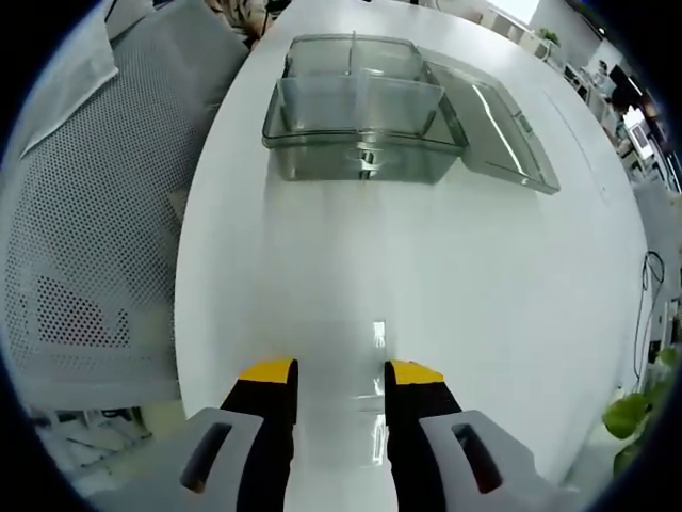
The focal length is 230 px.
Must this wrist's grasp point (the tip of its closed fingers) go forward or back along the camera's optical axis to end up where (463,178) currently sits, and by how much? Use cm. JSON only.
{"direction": "forward", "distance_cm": 2.3}

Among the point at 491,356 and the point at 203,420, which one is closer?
the point at 203,420

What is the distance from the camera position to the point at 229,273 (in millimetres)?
129

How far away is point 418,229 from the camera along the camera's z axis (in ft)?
0.452

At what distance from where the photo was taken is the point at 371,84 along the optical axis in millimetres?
111

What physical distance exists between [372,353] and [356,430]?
0.171 feet

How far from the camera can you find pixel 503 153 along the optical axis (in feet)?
0.421

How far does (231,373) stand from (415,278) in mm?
127

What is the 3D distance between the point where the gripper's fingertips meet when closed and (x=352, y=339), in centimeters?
1.8

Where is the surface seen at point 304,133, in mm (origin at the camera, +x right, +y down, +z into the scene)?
(-19, -64, 99)

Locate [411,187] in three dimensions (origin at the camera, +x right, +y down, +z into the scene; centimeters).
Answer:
(4.8, -5.1, 14.4)

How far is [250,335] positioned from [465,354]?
133 mm

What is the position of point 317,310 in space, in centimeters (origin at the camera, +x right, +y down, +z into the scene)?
(-1.4, 2.8, 12.5)

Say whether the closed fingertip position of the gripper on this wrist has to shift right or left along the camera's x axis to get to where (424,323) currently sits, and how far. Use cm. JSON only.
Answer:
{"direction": "right", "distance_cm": 4.5}

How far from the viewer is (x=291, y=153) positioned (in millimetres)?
110

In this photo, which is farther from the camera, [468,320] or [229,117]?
[229,117]

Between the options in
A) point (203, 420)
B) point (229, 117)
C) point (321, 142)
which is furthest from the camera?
point (229, 117)

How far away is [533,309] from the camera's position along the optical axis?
4.96 inches

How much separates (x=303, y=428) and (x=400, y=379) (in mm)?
76

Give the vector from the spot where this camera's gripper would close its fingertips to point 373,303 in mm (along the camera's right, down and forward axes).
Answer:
(14, -38, 1)

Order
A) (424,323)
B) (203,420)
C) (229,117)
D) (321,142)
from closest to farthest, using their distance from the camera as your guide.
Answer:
(203,420), (321,142), (424,323), (229,117)

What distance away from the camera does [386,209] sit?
0.460ft

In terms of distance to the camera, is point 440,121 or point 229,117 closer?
point 440,121

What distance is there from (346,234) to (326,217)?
1.7cm

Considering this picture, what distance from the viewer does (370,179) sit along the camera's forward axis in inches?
5.63

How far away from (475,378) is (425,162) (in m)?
0.142

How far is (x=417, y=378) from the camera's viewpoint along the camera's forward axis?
0.267 ft
